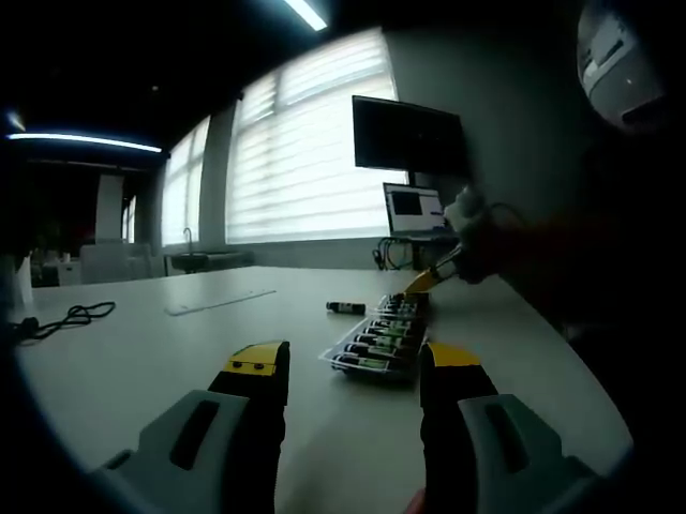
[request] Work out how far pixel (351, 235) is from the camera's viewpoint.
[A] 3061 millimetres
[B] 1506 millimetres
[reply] [B] 1506 millimetres
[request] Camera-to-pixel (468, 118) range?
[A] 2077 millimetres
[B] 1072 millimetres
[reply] [B] 1072 millimetres
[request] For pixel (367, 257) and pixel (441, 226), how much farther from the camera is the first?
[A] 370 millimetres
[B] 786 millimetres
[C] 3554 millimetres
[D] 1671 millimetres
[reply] [A] 370 millimetres
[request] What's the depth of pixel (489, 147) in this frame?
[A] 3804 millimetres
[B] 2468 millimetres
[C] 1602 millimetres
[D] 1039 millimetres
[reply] [D] 1039 millimetres
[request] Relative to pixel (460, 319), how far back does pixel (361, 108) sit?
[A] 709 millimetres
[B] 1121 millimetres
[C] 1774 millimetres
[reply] [A] 709 millimetres
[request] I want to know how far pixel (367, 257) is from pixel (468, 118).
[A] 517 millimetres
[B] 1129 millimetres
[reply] [B] 1129 millimetres
